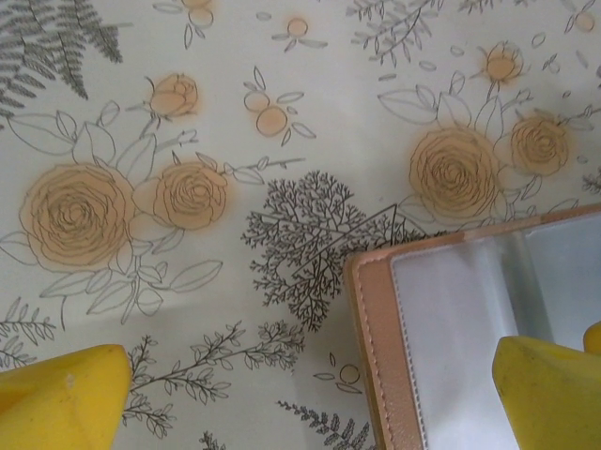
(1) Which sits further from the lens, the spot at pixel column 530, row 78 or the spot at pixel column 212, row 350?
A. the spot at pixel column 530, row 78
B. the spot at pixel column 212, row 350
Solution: A
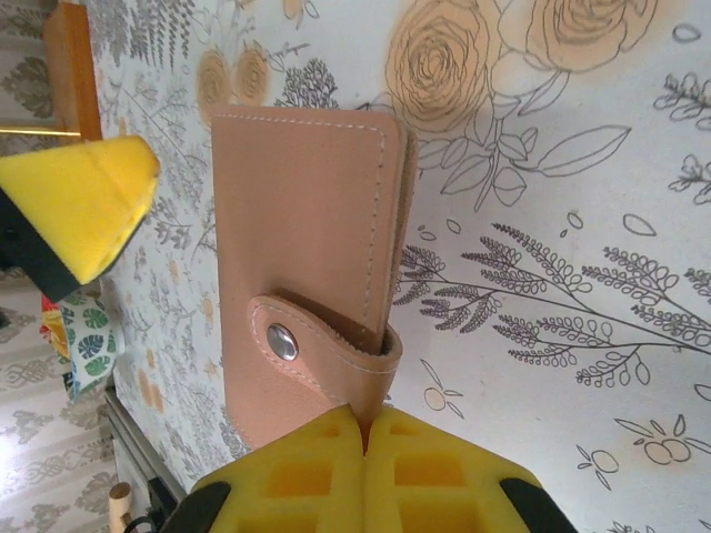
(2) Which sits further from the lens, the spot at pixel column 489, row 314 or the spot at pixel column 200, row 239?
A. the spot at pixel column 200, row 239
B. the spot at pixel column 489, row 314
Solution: A
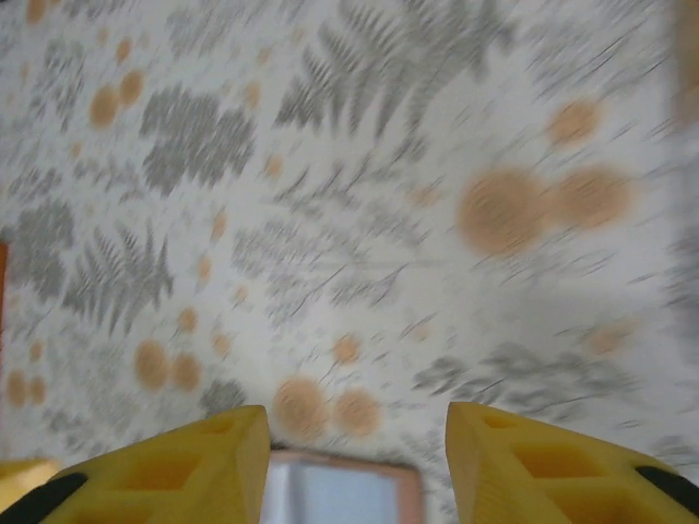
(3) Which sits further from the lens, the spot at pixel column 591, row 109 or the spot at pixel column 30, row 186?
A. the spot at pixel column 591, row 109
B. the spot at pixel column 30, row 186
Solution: B
